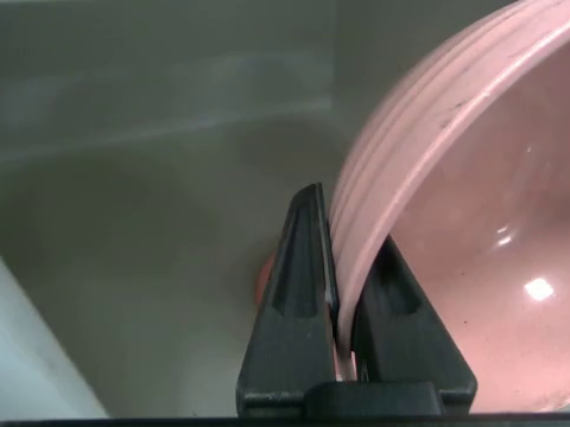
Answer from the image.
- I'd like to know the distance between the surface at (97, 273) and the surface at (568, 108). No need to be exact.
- 38cm.
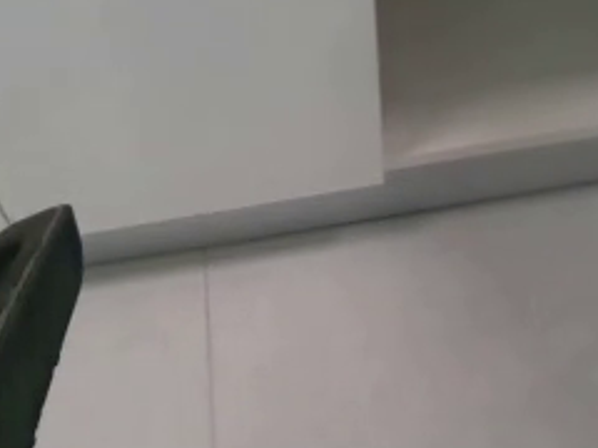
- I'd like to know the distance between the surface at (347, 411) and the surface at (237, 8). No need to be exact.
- 40cm.
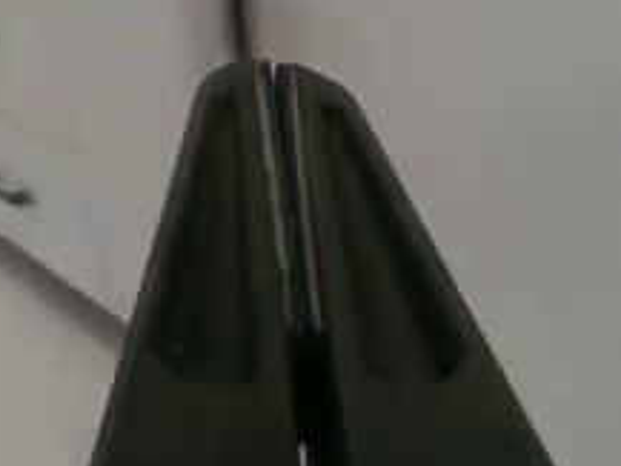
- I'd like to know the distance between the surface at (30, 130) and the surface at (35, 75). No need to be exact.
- 8cm.
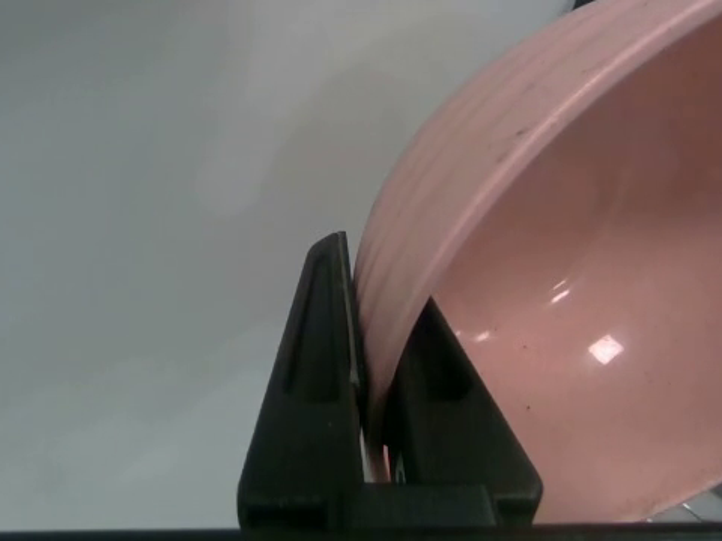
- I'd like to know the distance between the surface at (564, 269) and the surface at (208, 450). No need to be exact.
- 20cm.
